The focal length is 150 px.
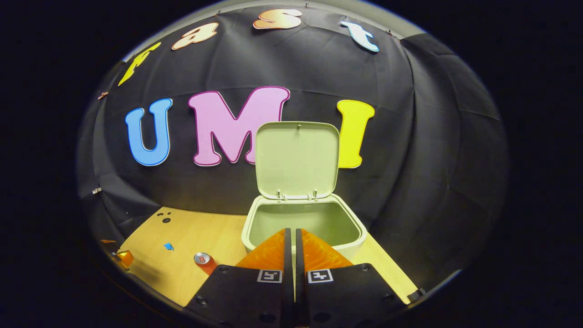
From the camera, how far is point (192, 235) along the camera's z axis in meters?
0.46

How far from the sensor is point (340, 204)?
30.0cm

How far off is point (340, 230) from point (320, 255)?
22.0 centimetres

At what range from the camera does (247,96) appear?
0.40 meters

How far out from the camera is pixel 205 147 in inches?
17.52

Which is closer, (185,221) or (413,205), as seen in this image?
(413,205)

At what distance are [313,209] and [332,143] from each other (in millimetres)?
181

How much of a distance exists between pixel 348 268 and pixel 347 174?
53.6 centimetres

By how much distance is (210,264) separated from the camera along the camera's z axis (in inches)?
10.29

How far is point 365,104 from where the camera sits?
0.44 m

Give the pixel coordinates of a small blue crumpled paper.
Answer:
(169,246)

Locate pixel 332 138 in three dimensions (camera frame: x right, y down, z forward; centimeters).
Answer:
(9.0, -7.4, 31.1)

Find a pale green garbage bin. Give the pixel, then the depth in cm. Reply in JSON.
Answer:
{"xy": [304, 223], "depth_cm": 35.0}

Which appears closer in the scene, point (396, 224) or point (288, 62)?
point (288, 62)

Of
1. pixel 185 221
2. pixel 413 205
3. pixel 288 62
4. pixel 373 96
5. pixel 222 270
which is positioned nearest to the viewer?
pixel 222 270

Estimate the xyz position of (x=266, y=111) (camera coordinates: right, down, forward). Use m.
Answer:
(-0.079, -0.200, 0.424)

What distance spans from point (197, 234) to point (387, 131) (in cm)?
95.4

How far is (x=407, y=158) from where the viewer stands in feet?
1.72

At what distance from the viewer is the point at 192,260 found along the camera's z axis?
32.5 centimetres

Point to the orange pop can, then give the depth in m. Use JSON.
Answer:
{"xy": [204, 262], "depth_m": 0.258}
